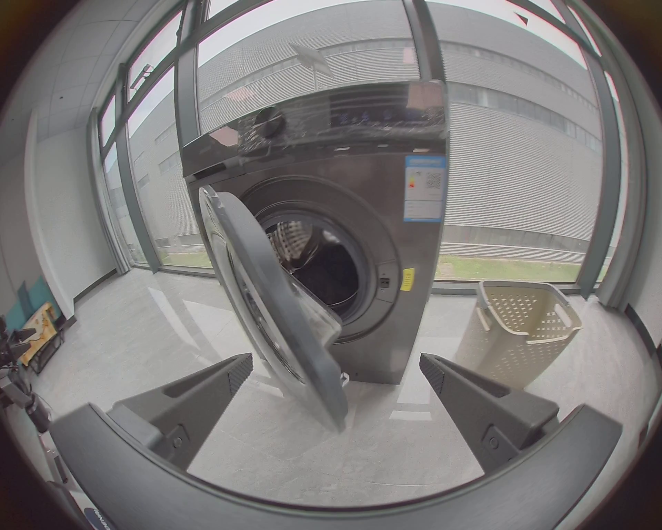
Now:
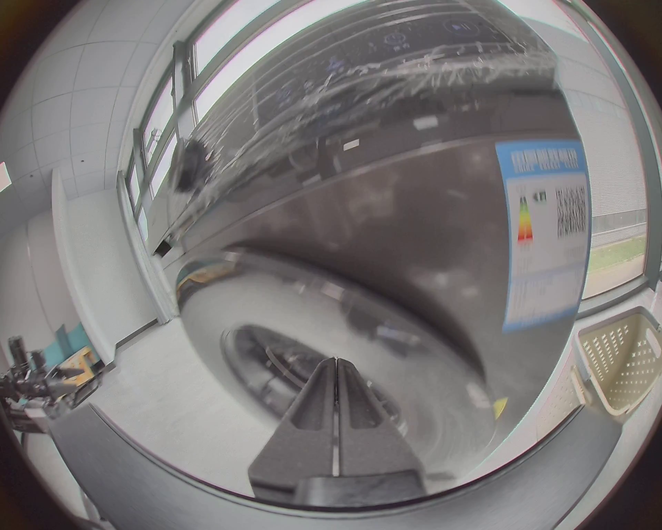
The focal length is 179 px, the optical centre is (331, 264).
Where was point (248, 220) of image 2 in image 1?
[307, 163]
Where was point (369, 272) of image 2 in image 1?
[356, 191]
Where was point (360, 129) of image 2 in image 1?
[364, 144]
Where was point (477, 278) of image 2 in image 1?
[393, 198]
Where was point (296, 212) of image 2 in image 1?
[333, 164]
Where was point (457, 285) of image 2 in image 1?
[386, 200]
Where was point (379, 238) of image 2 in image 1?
[362, 179]
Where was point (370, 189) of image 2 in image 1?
[362, 163]
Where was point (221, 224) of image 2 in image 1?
[287, 161]
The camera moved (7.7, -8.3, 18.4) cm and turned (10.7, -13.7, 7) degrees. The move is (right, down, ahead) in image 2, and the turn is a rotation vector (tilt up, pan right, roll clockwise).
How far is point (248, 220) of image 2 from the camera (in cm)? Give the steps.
Same point in image 1: (307, 163)
Lens distortion: too large to triangulate
Depth by eye ≈ 12.9 cm
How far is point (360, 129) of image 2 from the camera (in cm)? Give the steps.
Same point in image 1: (364, 144)
Lens distortion: too large to triangulate
Depth by eye ≈ 7.5 cm
